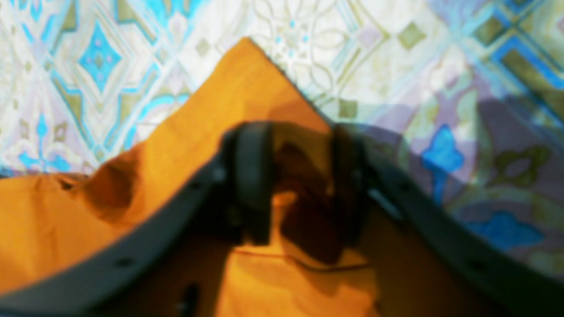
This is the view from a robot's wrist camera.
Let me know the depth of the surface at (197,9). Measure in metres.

0.147 m.

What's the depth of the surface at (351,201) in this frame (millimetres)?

88 mm.

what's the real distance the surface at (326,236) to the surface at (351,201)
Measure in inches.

1.2 in.

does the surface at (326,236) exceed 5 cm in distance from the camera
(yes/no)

Yes.

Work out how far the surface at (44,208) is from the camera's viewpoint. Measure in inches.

8.7 in.

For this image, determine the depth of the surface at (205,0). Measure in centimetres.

14.4 cm.

